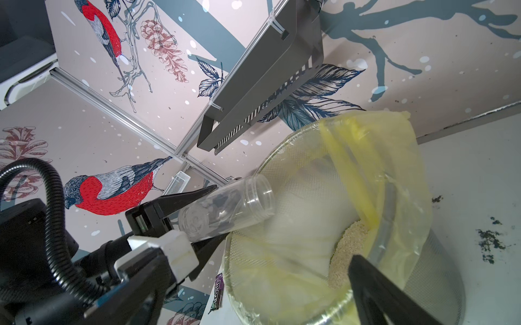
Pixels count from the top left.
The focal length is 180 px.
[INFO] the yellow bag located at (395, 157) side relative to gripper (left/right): Right
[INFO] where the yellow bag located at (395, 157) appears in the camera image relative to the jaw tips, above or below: Above
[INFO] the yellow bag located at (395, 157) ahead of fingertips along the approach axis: 0.084 metres
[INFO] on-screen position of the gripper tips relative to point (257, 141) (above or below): Below
